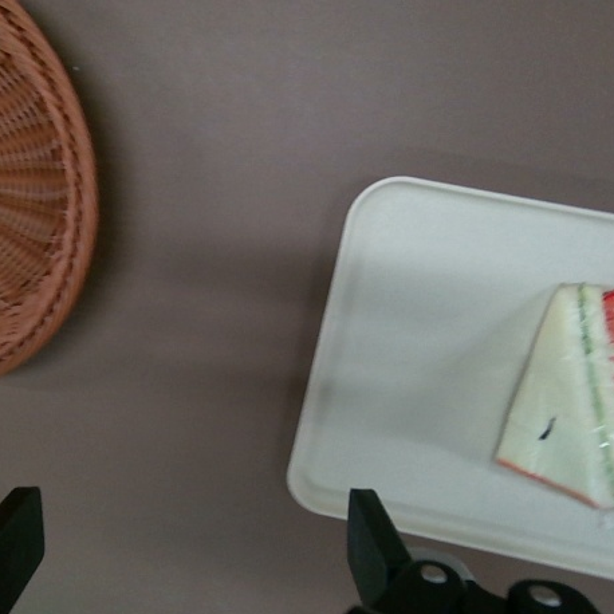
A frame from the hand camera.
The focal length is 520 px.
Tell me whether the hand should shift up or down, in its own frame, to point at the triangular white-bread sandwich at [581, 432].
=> down
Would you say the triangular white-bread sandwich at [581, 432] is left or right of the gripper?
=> right
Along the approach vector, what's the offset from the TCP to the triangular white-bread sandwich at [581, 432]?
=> about 14.7 cm
